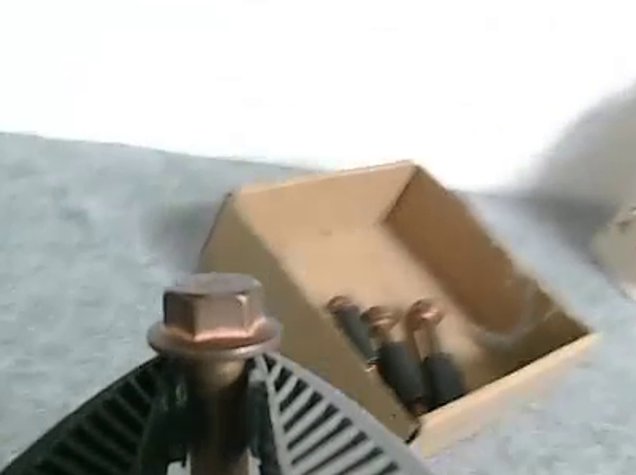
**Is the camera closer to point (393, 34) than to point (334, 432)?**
No.

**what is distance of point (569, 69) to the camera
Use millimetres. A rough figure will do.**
About 537 mm.

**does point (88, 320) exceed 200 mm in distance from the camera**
Yes.

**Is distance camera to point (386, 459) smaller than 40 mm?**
No.

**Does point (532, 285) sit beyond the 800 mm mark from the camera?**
No.

